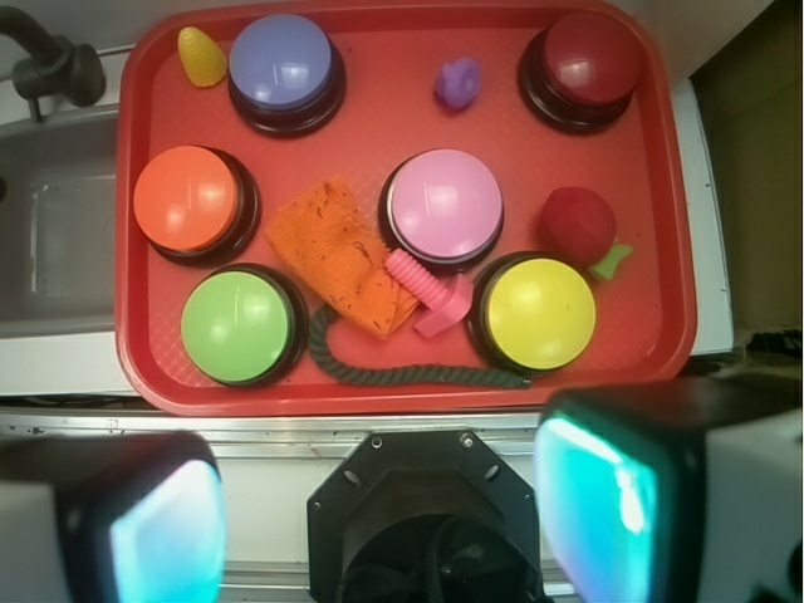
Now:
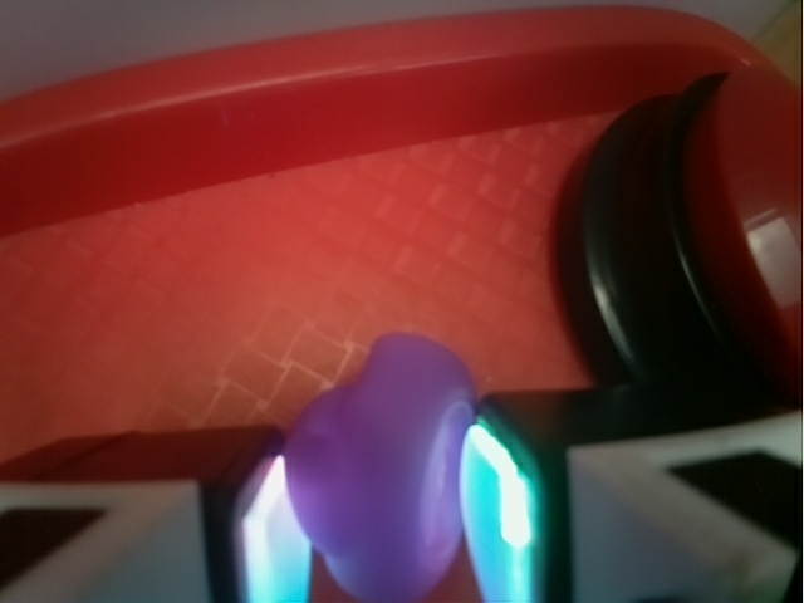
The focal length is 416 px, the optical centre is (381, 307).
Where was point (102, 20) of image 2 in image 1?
out of view
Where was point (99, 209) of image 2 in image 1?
[407, 29]
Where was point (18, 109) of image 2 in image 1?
out of view
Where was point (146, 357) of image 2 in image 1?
[414, 64]
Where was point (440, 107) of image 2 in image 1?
[498, 18]
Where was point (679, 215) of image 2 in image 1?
[539, 47]
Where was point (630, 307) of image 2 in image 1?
[528, 70]
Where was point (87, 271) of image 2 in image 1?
[402, 43]
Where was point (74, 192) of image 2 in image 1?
[403, 23]
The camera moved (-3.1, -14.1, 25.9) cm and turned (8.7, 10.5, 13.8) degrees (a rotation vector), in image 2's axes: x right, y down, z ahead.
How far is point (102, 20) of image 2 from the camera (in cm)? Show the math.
Same point in image 1: out of view, so can't triangulate
Estimated depth ≈ 6.2 cm
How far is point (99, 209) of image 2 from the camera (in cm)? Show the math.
Same point in image 1: (407, 29)
Lens distortion: too large to triangulate
Estimated depth ≈ 7.7 cm
